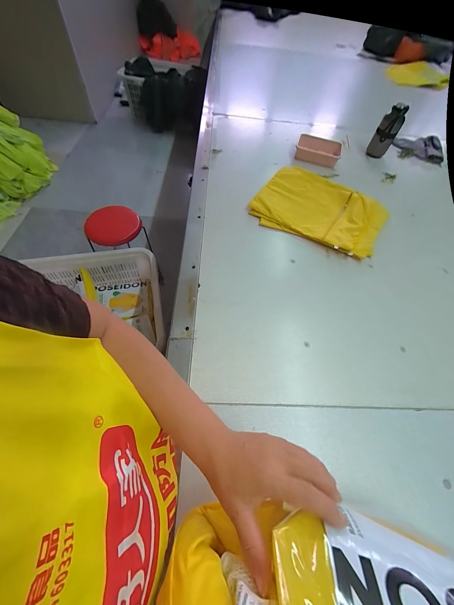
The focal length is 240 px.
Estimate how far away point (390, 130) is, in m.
0.92
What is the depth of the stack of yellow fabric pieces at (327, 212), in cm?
76.3
